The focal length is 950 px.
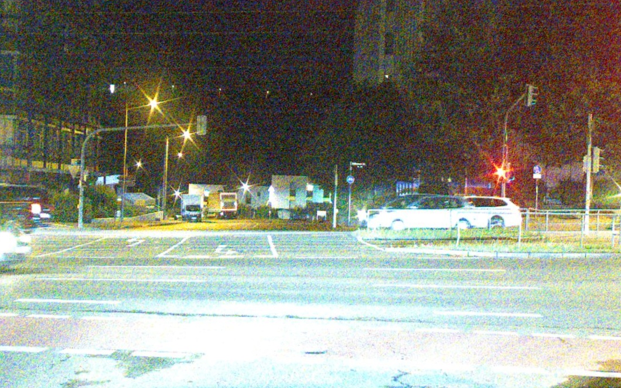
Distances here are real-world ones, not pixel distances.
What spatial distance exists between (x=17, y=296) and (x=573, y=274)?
10885 millimetres

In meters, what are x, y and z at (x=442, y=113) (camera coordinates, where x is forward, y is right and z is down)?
(51.47, 7.17, -4.16)

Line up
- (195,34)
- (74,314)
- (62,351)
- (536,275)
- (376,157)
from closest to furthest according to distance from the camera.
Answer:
(62,351)
(74,314)
(536,275)
(195,34)
(376,157)

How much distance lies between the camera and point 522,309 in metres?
13.9

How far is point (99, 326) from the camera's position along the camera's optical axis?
36.5 feet

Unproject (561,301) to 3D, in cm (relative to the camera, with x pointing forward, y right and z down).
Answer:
(1476, 394, 161)

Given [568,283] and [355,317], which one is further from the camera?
[568,283]

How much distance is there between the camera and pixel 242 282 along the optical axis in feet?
55.5

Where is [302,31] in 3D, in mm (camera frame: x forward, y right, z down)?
(31018, -252, -5072)

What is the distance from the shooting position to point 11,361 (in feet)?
29.0

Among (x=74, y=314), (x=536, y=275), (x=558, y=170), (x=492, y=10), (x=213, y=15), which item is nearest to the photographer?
(x=74, y=314)

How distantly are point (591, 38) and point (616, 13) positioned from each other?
1.83m

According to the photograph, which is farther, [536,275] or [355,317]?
[536,275]

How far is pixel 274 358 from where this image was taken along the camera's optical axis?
368 inches

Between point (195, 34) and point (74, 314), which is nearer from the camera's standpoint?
point (74, 314)

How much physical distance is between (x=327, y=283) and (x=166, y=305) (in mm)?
4209

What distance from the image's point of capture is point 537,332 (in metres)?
11.6

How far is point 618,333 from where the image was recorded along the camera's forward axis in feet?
38.6

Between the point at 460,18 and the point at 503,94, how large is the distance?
5177mm

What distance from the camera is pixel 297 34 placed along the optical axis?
3099 centimetres

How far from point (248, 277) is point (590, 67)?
40.0 m

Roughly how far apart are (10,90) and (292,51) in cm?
3663

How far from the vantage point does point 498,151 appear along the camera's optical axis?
52.9 m
